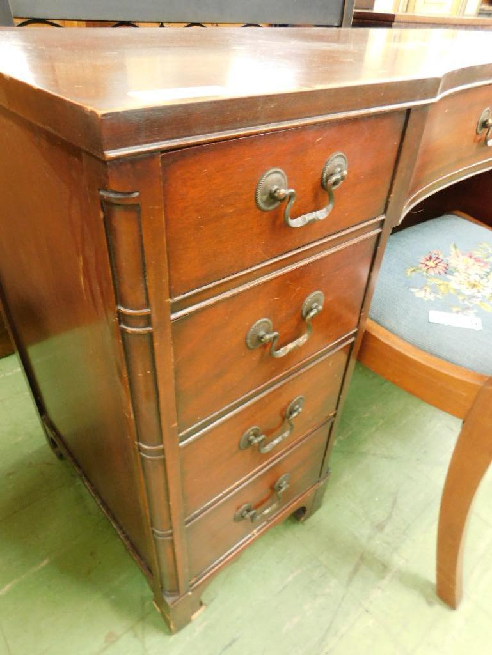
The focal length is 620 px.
Operator: Is the white paper tag near column 455, row 319 or is the top drawer near column 234, row 179 the farther one from the camera?
Robot: white paper tag
Operator: Between the brass drawer pull near column 282, row 192 and the top drawer near column 234, row 179, what's the distance (mm)? Number only.
Robot: 54
Operator: Estimate the actual length of the white paper tag near column 455, row 319. Give it in mm. Number only.
Robot: 82
Operator: The brass drawer pull near column 282, row 192 is how far from the camera (mm)? Number only.
Robot: 584
